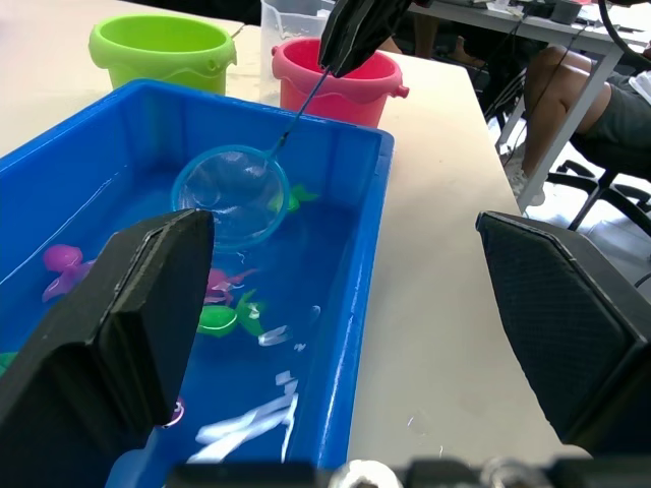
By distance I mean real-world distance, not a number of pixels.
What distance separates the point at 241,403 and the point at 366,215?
11.2 centimetres

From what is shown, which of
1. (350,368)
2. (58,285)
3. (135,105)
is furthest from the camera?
(135,105)

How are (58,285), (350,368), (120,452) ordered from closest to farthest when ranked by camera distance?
(120,452) → (350,368) → (58,285)

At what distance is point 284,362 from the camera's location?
204 mm

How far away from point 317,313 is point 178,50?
30.3 centimetres

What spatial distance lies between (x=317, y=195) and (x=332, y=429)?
205mm

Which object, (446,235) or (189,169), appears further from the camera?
(446,235)

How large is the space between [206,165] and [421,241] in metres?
0.178

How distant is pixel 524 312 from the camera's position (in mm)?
78

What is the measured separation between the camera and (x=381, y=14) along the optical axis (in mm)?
247

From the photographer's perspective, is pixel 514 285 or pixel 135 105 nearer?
pixel 514 285

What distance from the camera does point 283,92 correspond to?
34.0 cm

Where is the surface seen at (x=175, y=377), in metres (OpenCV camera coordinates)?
(-0.026, 0.025, 0.071)

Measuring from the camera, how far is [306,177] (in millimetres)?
299

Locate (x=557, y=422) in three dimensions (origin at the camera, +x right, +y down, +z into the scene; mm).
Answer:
(42, 32, 69)

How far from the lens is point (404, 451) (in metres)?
0.192

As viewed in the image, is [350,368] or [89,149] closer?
[350,368]

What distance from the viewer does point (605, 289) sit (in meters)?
0.061

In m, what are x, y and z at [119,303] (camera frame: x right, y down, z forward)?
(-0.029, 0.009, 0.057)

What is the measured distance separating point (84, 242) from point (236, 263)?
0.099 metres

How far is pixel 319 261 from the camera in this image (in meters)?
0.264

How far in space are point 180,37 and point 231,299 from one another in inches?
11.20

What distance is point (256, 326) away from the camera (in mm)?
217
